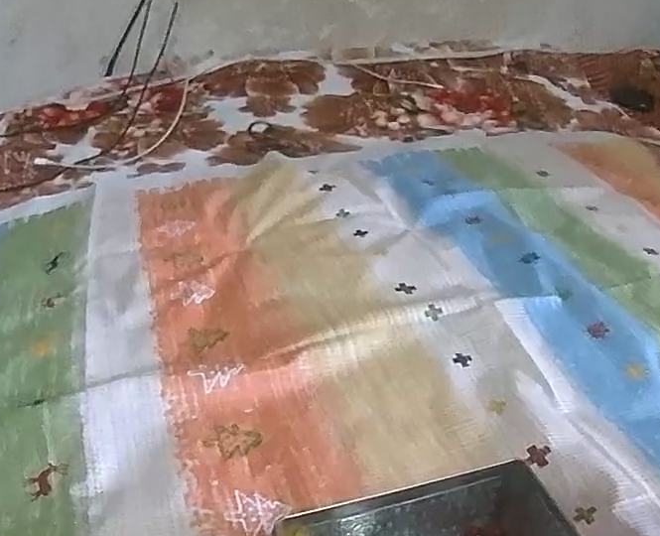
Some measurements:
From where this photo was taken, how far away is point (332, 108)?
101.0 cm from the camera.

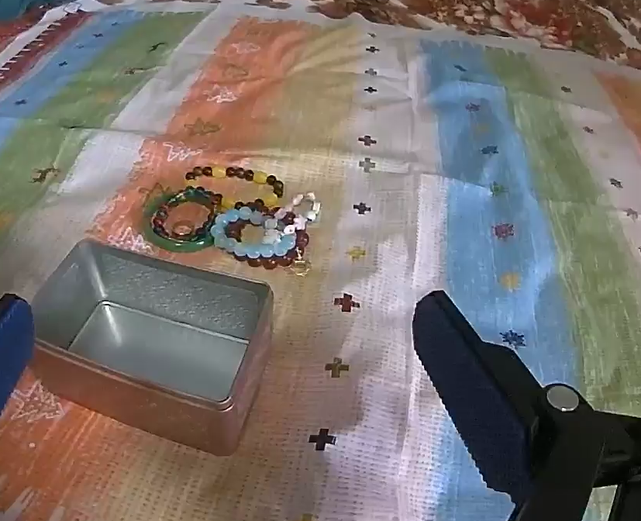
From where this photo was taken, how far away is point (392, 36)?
70.8 cm from the camera.

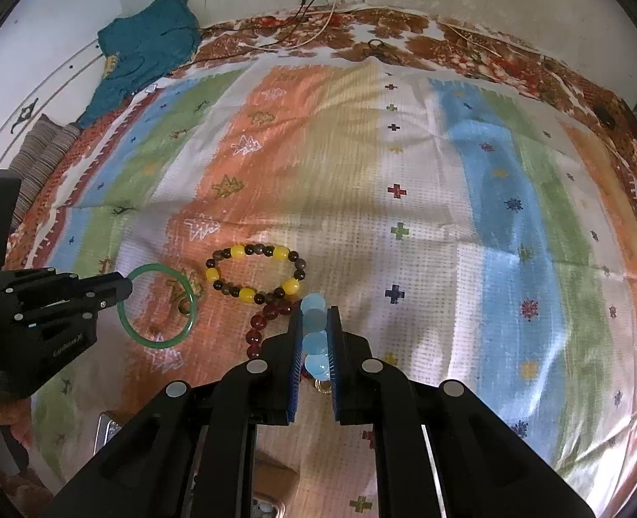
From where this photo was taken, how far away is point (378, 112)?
32.1 cm from the camera.

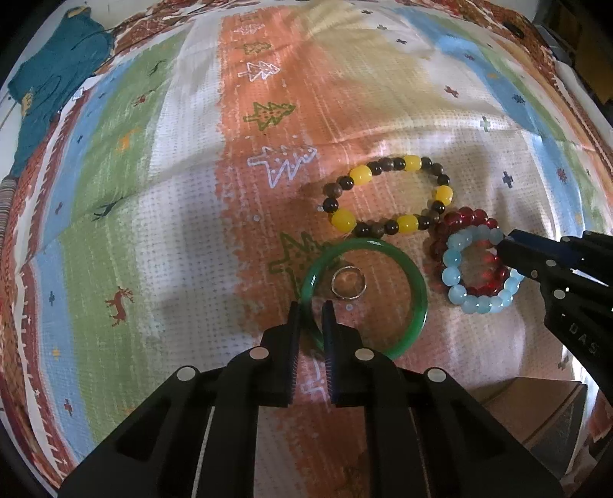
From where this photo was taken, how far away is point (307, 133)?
15.4 cm from the camera.

